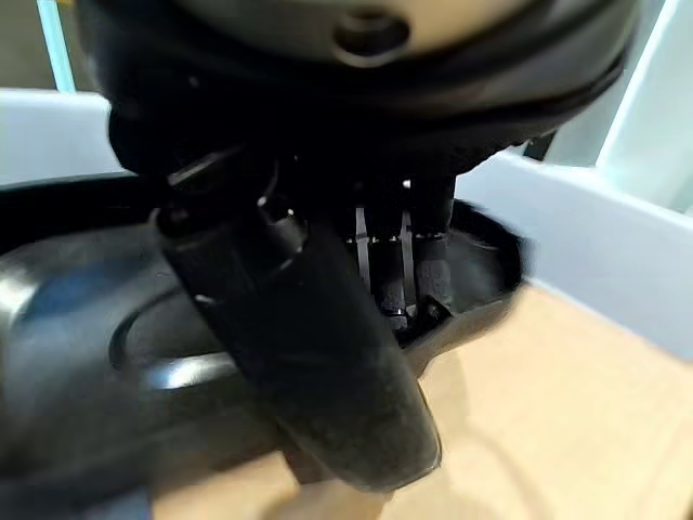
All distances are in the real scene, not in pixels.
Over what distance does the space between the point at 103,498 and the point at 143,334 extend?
0.074 m

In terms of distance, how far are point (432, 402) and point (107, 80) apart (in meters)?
0.173

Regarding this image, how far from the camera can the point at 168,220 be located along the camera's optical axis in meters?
0.061

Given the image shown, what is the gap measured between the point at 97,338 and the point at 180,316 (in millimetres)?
38

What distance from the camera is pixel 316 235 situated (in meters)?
0.067

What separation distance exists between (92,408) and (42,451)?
0.064ft

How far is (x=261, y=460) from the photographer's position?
13.2cm

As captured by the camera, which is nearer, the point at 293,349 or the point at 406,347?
the point at 293,349

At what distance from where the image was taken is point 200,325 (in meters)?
0.175

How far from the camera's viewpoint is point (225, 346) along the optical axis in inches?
2.89

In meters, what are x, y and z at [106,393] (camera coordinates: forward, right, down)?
(0.141, -0.103, 0.053)

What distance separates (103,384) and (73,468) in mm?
35

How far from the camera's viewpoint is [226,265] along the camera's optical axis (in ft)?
0.208

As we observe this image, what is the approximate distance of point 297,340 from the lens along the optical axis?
71mm

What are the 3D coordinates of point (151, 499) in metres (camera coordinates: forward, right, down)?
(0.112, -0.067, 0.079)

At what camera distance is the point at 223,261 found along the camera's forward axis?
0.207 ft

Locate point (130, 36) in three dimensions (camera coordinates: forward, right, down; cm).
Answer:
(4.3, -2.8, -3.1)

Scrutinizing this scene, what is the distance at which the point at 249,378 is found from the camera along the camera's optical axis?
77mm

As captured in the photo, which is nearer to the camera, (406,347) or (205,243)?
(205,243)

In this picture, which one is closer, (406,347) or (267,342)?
(267,342)
